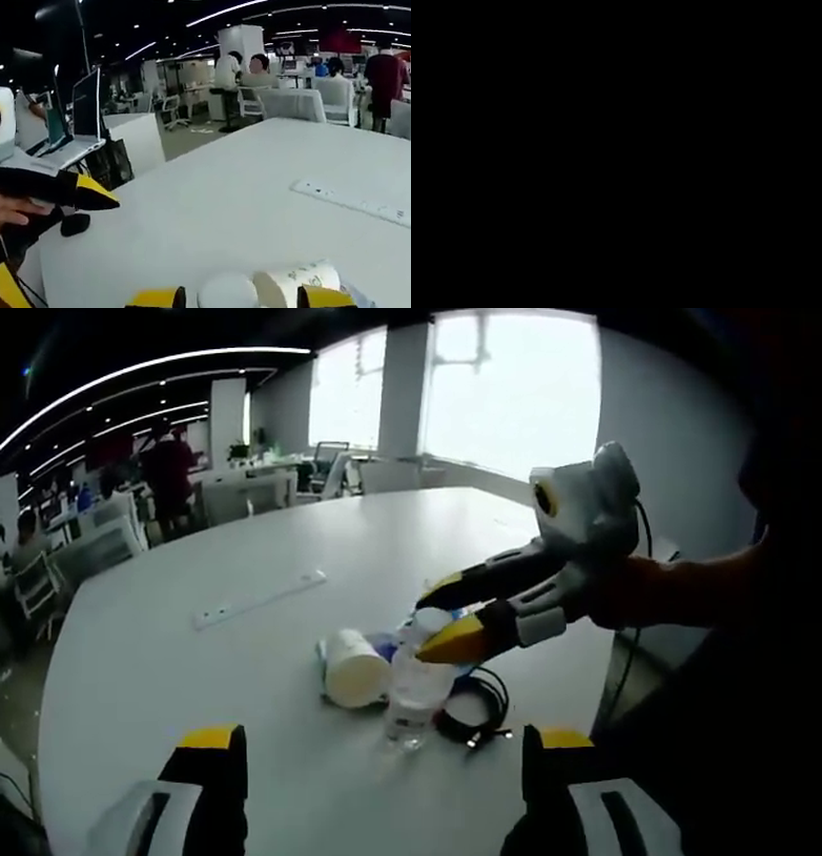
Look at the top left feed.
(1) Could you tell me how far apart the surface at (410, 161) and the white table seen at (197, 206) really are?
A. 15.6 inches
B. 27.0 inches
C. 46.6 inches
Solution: B
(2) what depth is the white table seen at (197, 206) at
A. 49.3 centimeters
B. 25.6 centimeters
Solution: A
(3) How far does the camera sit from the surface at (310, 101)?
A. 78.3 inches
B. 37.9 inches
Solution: B
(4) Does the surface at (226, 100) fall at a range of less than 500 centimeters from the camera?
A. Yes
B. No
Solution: A
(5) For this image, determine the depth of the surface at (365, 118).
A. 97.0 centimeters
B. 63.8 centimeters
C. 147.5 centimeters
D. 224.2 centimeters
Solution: D
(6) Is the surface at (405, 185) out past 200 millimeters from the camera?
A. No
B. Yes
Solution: B
